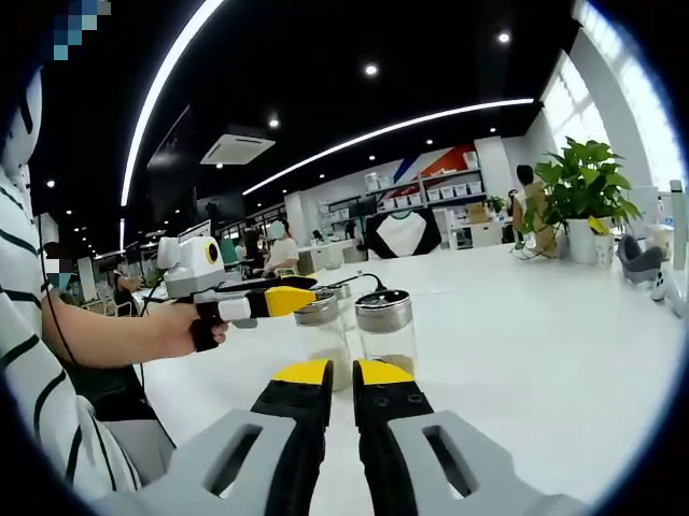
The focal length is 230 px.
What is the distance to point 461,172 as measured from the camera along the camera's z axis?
4166 millimetres

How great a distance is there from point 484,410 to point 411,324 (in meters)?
0.123

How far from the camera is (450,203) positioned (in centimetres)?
439.8

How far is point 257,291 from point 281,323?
35.7cm

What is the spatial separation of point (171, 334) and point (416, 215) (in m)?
1.400

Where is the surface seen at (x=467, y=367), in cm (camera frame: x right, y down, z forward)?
(15.6, 13.6, 22.7)

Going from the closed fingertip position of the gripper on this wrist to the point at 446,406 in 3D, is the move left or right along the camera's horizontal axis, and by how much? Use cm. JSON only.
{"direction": "right", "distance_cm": 9.4}

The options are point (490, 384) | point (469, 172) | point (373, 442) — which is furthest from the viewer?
point (469, 172)

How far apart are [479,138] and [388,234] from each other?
4.488 m

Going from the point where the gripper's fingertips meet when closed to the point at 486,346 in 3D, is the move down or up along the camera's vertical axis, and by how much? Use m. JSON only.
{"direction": "down", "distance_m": 0.069}

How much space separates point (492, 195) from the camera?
12.793 ft

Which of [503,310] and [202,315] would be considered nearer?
[202,315]

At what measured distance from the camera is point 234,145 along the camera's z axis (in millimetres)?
2733

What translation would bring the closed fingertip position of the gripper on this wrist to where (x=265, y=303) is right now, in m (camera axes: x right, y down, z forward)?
(-0.087, -0.010, 0.084)

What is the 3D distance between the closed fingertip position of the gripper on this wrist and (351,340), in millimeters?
273

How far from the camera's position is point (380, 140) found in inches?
175.71

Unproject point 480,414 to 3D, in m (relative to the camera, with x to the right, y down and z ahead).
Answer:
(0.132, 0.150, 0.147)

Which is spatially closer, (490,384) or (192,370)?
(490,384)

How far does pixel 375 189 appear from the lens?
520.8 centimetres

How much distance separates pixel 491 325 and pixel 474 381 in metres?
0.141

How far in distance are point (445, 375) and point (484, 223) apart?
283.4 cm

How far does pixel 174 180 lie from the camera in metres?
0.736

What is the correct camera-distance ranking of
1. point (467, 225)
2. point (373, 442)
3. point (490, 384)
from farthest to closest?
point (467, 225) → point (490, 384) → point (373, 442)

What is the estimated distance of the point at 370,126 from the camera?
367.5 cm

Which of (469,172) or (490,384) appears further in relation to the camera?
(469,172)

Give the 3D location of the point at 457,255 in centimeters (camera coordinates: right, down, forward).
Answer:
(50.7, -1.1, 91.2)

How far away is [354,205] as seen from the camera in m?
4.199
